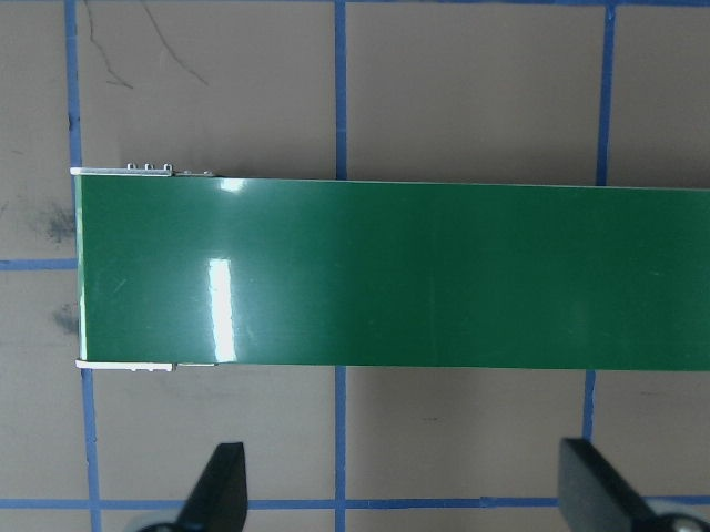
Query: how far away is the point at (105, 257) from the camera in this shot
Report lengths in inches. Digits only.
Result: 16.1
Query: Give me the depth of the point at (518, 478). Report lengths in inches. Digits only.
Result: 19.8
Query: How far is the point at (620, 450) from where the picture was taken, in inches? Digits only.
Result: 19.8
